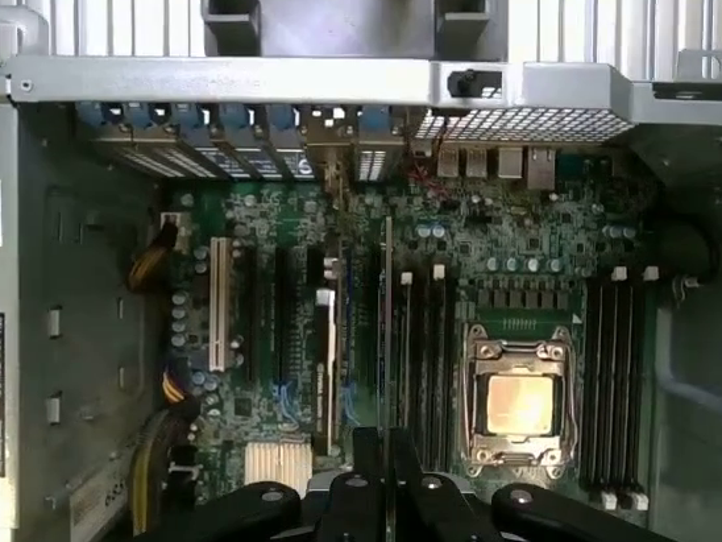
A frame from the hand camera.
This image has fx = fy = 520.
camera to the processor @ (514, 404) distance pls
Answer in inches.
13.4 inches or so.
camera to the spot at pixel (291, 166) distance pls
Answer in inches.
11.6 inches or so.
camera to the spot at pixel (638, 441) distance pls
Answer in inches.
13.6 inches or so.
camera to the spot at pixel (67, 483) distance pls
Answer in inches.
9.1 inches or so.
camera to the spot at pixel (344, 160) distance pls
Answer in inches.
10.5 inches or so.
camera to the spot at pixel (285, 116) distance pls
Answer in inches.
8.7 inches or so.
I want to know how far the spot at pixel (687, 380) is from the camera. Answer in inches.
The depth is 12.6 inches.
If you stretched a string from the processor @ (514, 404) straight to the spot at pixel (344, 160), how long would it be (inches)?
I get 7.7 inches.
